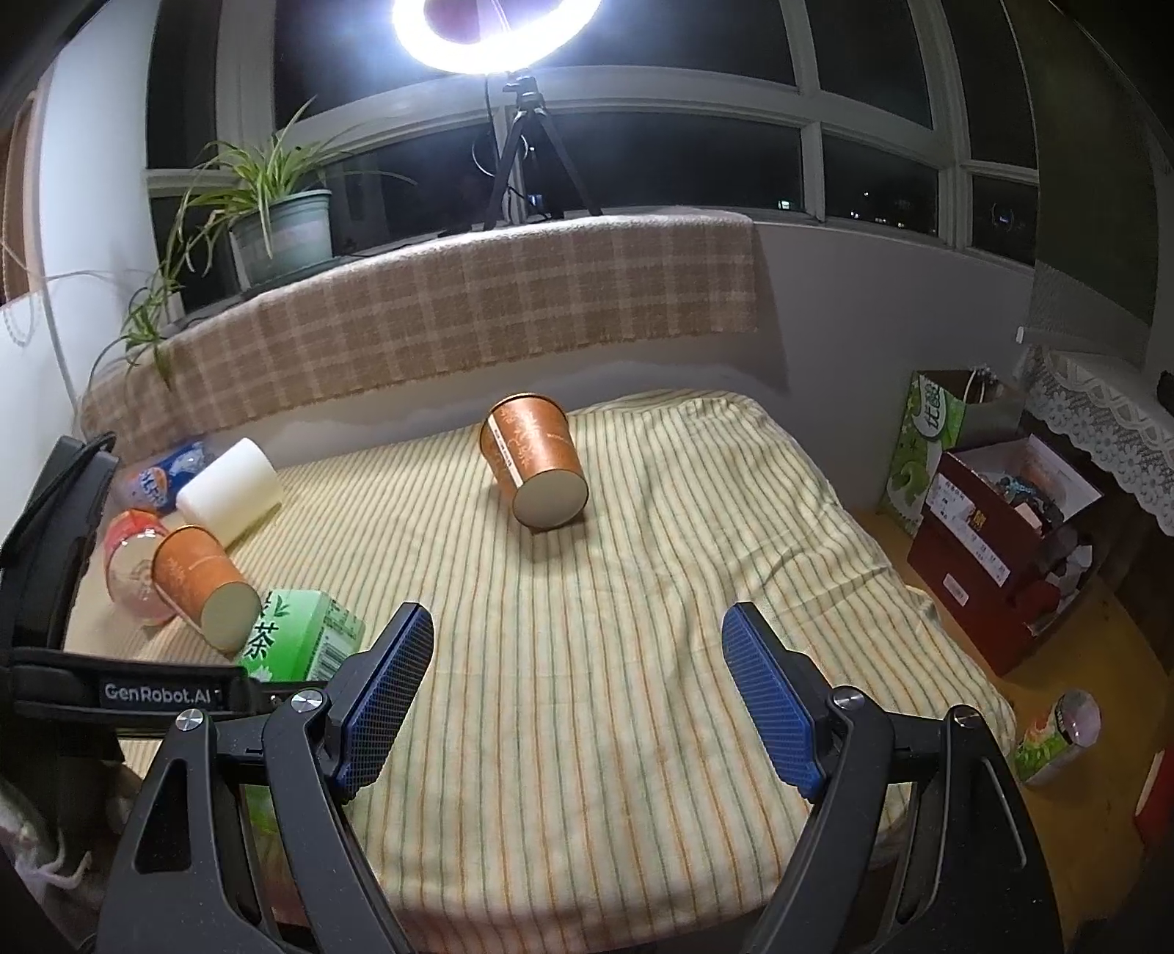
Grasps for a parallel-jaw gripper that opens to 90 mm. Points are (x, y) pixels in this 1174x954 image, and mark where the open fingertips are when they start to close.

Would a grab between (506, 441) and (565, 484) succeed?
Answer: No

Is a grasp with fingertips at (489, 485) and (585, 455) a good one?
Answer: Yes

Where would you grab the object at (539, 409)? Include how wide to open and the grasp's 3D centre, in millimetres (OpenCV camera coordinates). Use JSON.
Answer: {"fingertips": [[477, 474], [588, 447]], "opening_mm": 80, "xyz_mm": [-32, -18, 314]}

